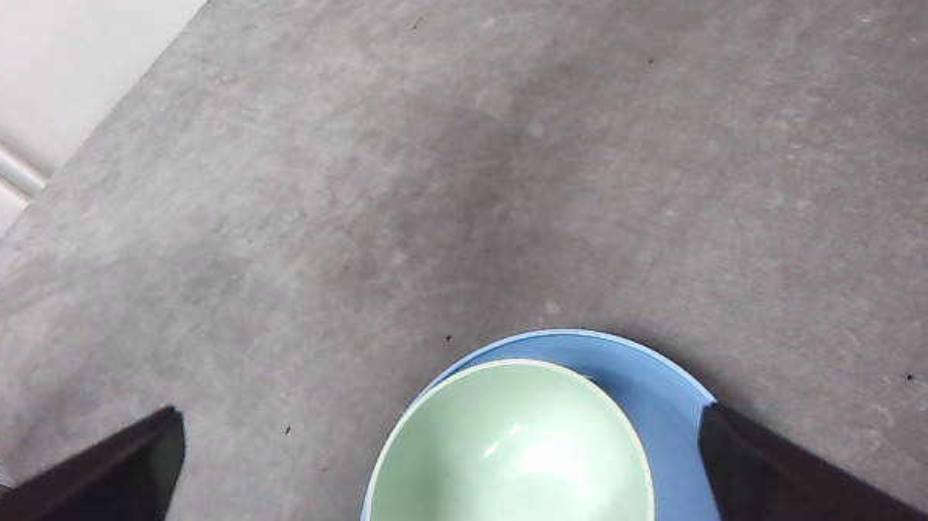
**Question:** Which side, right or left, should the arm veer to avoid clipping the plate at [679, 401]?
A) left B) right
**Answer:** A)

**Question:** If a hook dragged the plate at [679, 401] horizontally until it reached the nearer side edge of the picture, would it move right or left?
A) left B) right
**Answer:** B)

